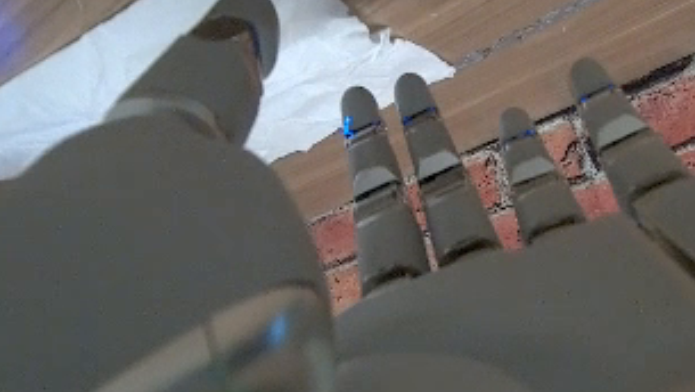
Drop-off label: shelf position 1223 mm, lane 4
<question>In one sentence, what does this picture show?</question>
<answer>It shows a close view of a grey robotic hand held over a wood-look and brick-patterned surface with a white crumpled sheet on it.</answer>
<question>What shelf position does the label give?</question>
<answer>The label gives a shelf position of 1223 mm.</answer>
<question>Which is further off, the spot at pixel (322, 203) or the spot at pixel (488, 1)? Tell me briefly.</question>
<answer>Farther: the spot at pixel (322, 203)</answer>
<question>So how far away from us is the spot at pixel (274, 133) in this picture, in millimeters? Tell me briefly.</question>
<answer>Looks like 340mm.</answer>
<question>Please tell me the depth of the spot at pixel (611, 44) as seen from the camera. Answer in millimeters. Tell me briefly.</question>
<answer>The camera is 363mm from the spot at pixel (611, 44).</answer>
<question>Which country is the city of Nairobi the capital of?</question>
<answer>Nairobi is the capital of Kenya.</answer>
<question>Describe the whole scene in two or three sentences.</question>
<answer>A grey robotic hand with jointed fingers reaches over a surface that has both a wood look and a red brick pattern. A white, crumpled, paper-like sheet lies near the thumb. Small blue glints show on some of the finger joints.</answer>
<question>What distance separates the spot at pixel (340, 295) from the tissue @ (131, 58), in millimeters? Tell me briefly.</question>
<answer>It's about 525mm.</answer>
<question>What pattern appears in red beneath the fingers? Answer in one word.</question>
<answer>Brick</answer>
